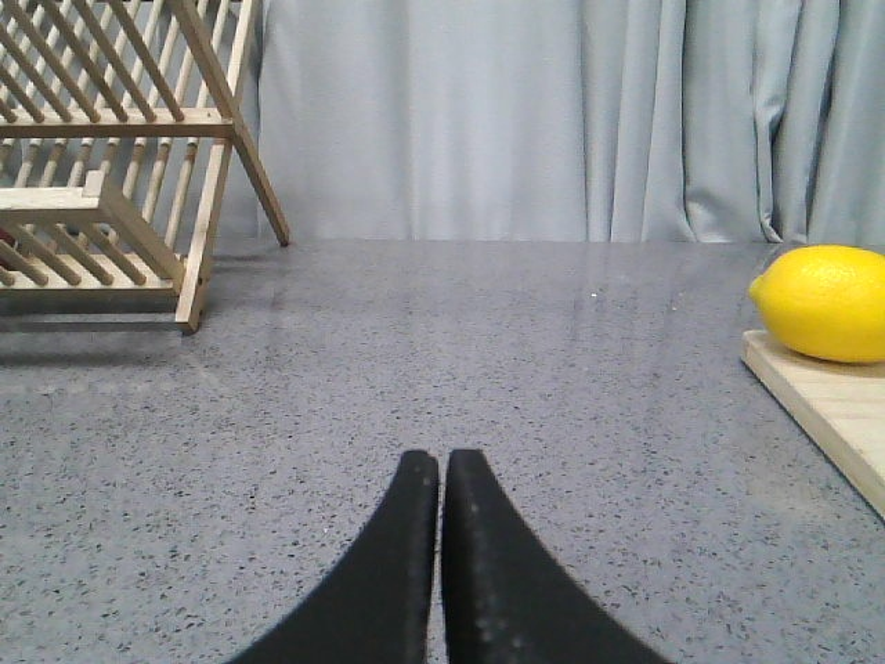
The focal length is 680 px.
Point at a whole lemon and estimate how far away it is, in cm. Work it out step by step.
Position in the image: (819, 298)
Edge pixels: (816, 245), (816, 356)
Apparent size = 356 - 245 = 111 px
True size ≈ 6.1 cm
Depth = focal length · true size / apparent size = 680 · 6.1 / 111 = 37.4 cm
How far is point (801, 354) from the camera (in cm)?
39.1
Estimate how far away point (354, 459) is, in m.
0.321
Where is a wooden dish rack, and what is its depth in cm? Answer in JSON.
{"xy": [93, 114], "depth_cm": 54.0}
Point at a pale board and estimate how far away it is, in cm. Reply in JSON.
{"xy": [834, 400], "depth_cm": 33.6}
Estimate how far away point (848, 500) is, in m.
0.288
